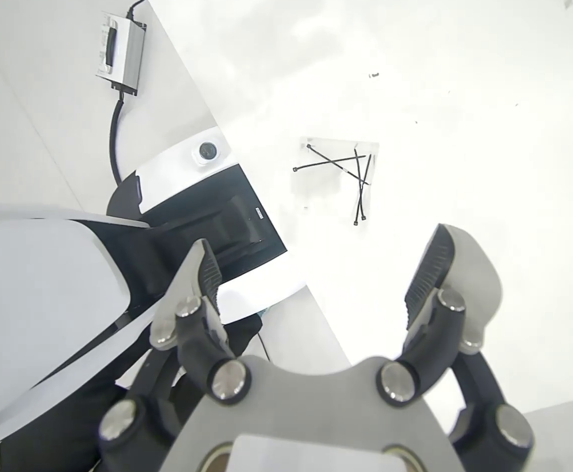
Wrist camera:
Q: depth of point (412,7)
[centimetres] A rough figure will do.
A: 22cm
Q: Point (75,251) is it farther from camera than point (98,202)? Yes or no?
A: no
Q: Depth-wise, how much farther is point (516,262) than point (209,459), in centimetres? A rough figure will do.
A: 20cm
